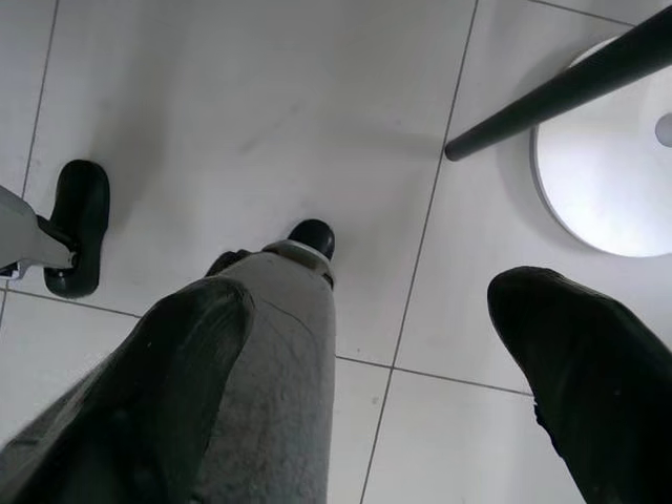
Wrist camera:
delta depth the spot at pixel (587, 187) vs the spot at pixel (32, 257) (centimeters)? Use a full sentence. The front-to-back separation from the spot at pixel (32, 257) back to the spot at pixel (587, 187) is 10.0 cm.
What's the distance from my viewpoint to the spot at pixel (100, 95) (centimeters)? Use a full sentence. In camera coordinates, the spot at pixel (100, 95) has a depth of 57.6 cm.
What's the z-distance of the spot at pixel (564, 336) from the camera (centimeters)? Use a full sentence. The spot at pixel (564, 336) is at a depth of 7.5 cm.
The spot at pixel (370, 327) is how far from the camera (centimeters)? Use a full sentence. The spot at pixel (370, 327) sits 61.1 cm from the camera.
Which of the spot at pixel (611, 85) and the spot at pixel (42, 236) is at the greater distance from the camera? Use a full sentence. Of the spot at pixel (611, 85) and the spot at pixel (42, 236), the one sitting further away is the spot at pixel (42, 236).
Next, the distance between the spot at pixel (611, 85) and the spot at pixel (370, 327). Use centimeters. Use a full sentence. A straight line from the spot at pixel (611, 85) to the spot at pixel (370, 327) would be 41.8 cm long.
